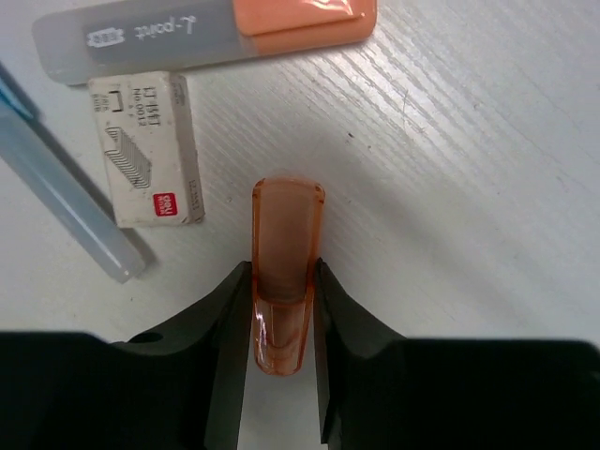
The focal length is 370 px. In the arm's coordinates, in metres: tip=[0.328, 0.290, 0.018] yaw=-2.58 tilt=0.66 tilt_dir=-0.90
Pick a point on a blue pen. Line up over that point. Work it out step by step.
Blue pen: at (23, 150)
Going straight down, the gripper lands at: (284, 271)
Gap right in the image ≈ -0.093 m
Gap up in the image ≈ 0.047 m
Image right, in the arm's axes = (cos(yaw), sin(yaw)) = (cos(-2.58), sin(-2.58)) = (-0.846, -0.533)
Image up, in the arm's axes = (-sin(yaw), cos(yaw)) = (0.533, -0.846)
Move = gap right · image right + gap up · image up = -0.093 · (-0.846, -0.533) + 0.047 · (0.533, -0.846) = (0.104, 0.010) m
New position = tip + move = (0.328, 0.290) + (0.104, 0.010) = (0.432, 0.300) m
Length of the move = √(0.104² + 0.010²) = 0.104 m
Already lined up (within 0.02 m)? 0.104 ≥ 0.02, so no
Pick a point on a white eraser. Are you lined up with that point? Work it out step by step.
White eraser: at (142, 112)
Going straight down, the gripper lands at: (284, 271)
Gap right in the image ≈ -0.048 m
Gap up in the image ≈ 0.061 m
Image right, in the arm's axes = (cos(yaw), sin(yaw)) = (cos(-2.58), sin(-2.58)) = (-0.846, -0.533)
Image up, in the arm's axes = (-sin(yaw), cos(yaw)) = (0.533, -0.846)
Move = gap right · image right + gap up · image up = -0.048 · (-0.846, -0.533) + 0.061 · (0.533, -0.846) = (0.073, -0.026) m
New position = tip + move = (0.328, 0.290) + (0.073, -0.026) = (0.401, 0.264) m
Length of the move = √(0.073² + (-0.026)²) = 0.077 m
Lined up (within 0.02 m)? 0.077 ≥ 0.02, so no
